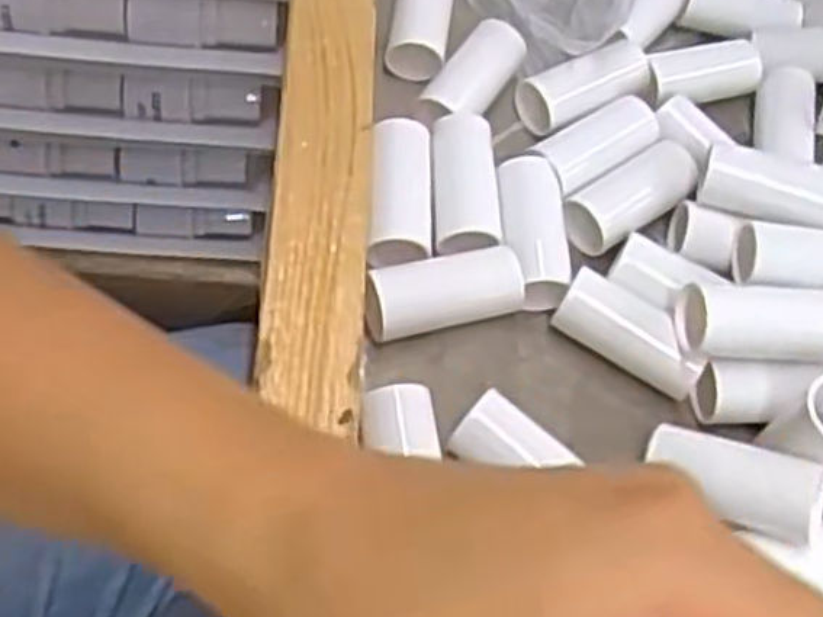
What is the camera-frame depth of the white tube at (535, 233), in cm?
33.9
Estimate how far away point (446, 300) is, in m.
0.312
